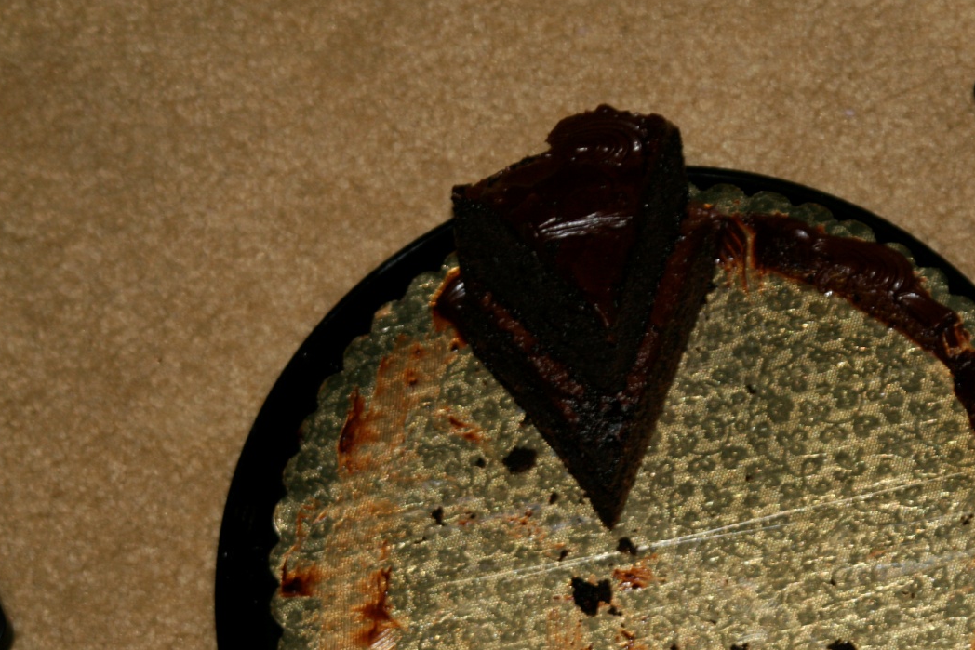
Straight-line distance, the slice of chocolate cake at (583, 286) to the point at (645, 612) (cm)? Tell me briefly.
roughly 9.9 cm
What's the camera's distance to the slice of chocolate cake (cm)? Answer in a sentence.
It's 47.1 cm away.
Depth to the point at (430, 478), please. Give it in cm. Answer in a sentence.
I'd estimate 50.1 cm.
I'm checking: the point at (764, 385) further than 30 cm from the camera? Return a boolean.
true
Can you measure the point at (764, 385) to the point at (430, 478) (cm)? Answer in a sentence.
The distance is about 10.7 cm.
